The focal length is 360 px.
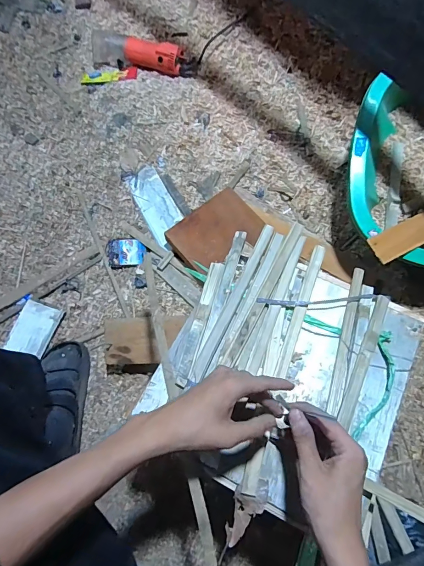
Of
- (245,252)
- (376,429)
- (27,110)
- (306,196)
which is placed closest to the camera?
(376,429)

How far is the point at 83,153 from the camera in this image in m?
1.006

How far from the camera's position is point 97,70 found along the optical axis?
1151 mm

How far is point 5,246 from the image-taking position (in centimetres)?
91.0

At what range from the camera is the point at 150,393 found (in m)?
0.479

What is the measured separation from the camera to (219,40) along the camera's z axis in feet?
3.532

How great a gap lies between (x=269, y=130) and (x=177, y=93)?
12.24 inches

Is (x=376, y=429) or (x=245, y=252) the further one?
(x=245, y=252)

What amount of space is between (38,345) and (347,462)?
0.700 metres

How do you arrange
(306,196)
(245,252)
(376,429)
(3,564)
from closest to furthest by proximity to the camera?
(3,564)
(376,429)
(245,252)
(306,196)

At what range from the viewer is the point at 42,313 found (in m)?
0.826

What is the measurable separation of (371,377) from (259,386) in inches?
7.55

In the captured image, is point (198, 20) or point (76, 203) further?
point (198, 20)

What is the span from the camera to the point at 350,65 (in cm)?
89.2

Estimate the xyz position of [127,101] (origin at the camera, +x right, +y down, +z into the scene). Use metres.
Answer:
(-0.239, -0.515, 1.054)

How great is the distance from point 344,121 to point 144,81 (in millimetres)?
592

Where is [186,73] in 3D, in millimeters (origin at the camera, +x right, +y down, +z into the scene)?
(-75, -620, 1099)

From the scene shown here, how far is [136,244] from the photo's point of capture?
35.50 inches

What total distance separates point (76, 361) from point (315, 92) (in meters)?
0.890

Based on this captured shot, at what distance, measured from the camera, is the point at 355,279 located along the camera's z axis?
54.3cm

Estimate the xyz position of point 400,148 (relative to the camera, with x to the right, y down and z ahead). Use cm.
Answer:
(39.5, -28.0, 75.8)

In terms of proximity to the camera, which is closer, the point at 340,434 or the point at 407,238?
the point at 340,434

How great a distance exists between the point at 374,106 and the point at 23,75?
1.045 metres
